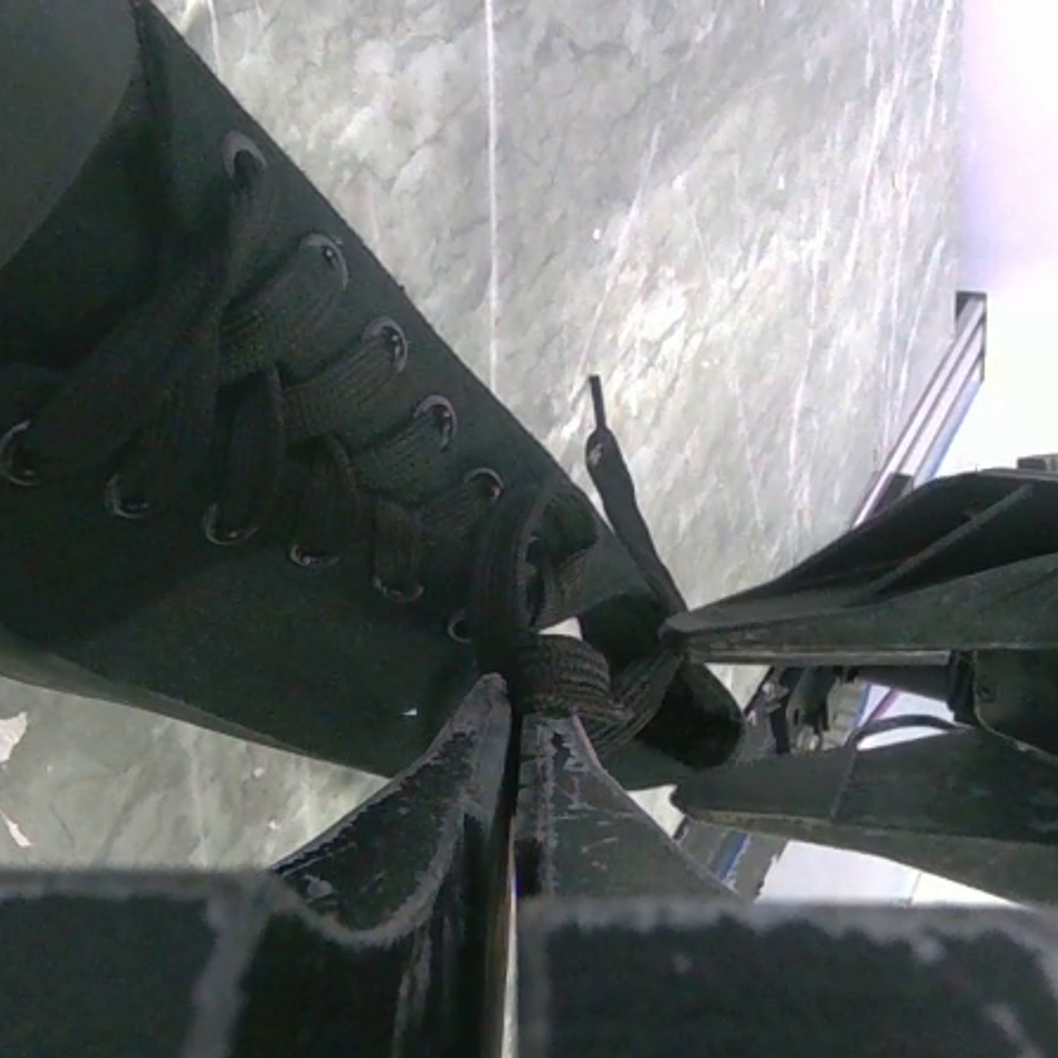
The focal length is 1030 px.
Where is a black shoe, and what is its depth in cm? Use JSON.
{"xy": [1, 349], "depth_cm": 11.9}
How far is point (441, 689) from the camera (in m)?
0.20
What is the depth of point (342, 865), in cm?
8.0
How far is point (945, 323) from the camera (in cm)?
64.7
